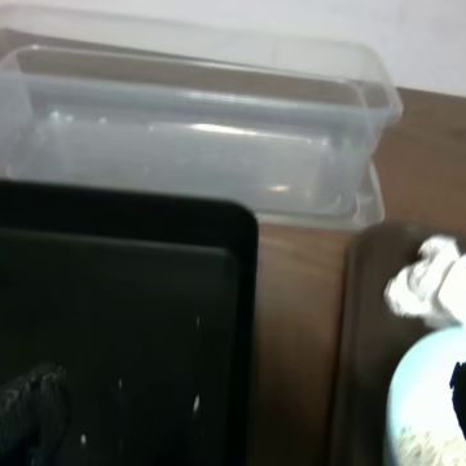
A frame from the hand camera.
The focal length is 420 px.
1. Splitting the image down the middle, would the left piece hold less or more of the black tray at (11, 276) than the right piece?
More
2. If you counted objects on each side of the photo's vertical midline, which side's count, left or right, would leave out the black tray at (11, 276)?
Right
